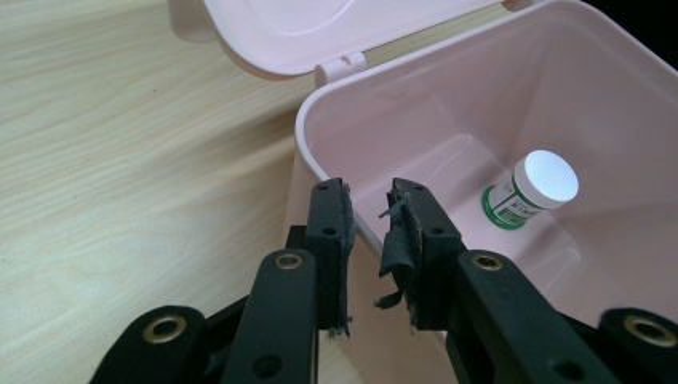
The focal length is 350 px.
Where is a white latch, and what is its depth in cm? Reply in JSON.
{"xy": [342, 68], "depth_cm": 11.8}
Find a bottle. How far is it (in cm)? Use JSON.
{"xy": [539, 188], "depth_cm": 22.5}
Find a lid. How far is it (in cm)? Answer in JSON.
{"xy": [280, 36], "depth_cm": 18.0}
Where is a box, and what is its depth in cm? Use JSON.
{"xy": [544, 82], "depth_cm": 24.5}
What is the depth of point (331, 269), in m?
0.076
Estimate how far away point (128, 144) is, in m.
0.239
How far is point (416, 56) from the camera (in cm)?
14.7
